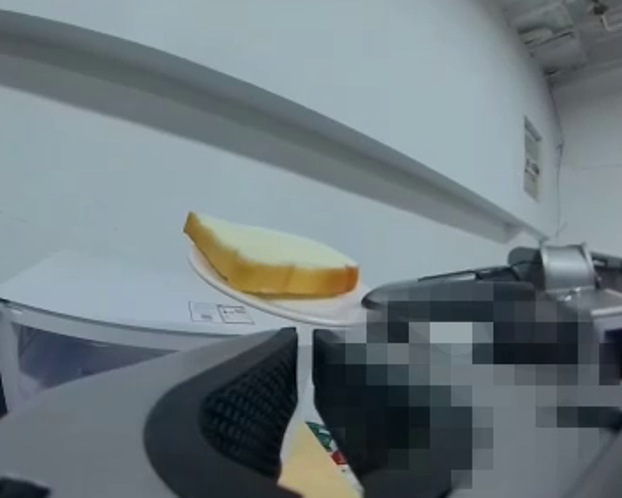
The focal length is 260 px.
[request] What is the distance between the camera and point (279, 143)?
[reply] 83.8 centimetres
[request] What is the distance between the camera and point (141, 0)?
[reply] 42.0 centimetres
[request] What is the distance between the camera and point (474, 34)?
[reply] 112.5 centimetres
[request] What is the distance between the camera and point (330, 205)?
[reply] 96.4 centimetres
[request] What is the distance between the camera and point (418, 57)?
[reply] 90.0 centimetres
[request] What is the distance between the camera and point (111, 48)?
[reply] 47.2 centimetres
